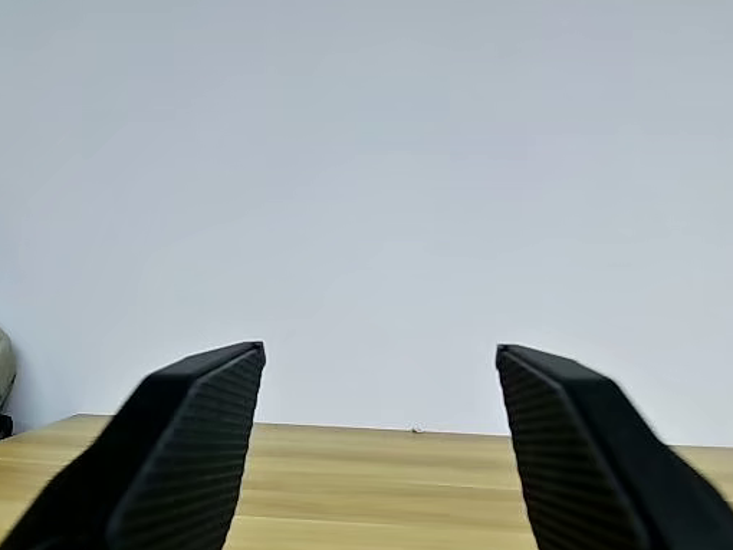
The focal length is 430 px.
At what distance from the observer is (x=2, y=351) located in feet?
2.633

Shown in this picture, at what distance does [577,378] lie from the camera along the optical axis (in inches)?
2.78

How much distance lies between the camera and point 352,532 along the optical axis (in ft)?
1.539

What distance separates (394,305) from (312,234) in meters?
0.200

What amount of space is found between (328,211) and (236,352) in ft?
2.397

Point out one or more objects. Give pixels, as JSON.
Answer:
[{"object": "wall", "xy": [472, 109]}]

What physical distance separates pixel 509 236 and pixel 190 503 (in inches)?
31.24

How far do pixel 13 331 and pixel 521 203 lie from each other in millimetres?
987

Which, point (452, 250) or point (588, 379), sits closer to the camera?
point (588, 379)

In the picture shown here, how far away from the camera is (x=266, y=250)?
0.811 m

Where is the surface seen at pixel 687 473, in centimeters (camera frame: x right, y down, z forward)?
(4.1, 2.5, 5.4)

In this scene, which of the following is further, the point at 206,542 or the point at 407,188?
the point at 407,188

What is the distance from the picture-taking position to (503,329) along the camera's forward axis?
2.632 ft

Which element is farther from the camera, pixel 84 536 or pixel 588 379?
pixel 588 379

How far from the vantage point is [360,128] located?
80.1cm

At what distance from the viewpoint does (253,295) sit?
815 mm

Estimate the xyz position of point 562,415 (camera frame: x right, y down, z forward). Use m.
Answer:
(0.031, 0.022, 0.066)

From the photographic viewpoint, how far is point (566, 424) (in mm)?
65
